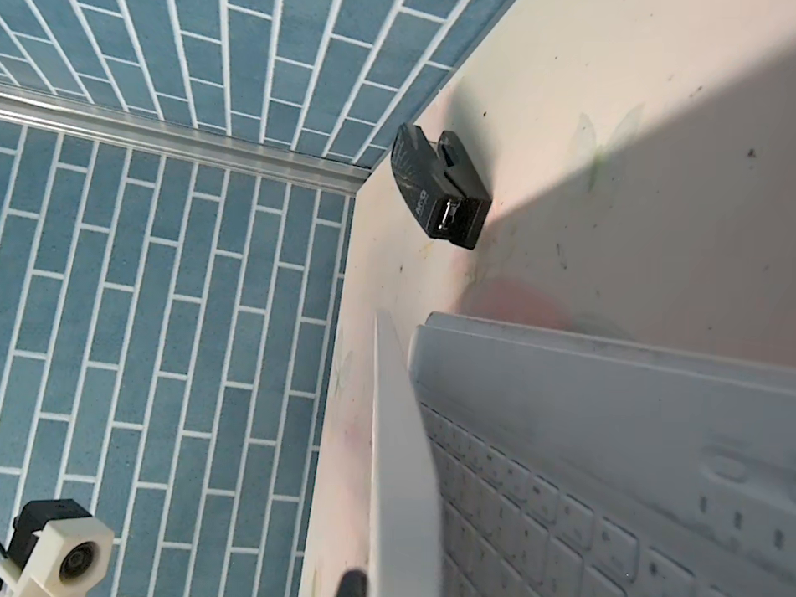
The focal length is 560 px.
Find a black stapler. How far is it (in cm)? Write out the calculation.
Pixel: (443, 189)
Endpoints: (406, 204), (473, 166)
Apparent size = √((473 - 406)² + (204 - 166)²) = 77 px
Actual size ≈ 4.3 cm
Depth = focal length · actual size / apparent size = 560 · 4.3 / 77 = 31.3 cm
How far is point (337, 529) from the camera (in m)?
0.520
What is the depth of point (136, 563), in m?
0.664
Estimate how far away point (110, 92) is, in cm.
64.1
